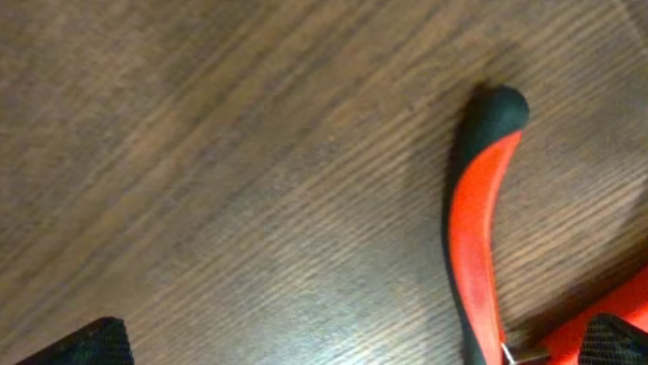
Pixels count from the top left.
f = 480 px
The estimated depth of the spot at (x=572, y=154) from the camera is 11.4 cm.
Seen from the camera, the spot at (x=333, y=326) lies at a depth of 14.2 cm.
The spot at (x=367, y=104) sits 11.9 cm from the camera.
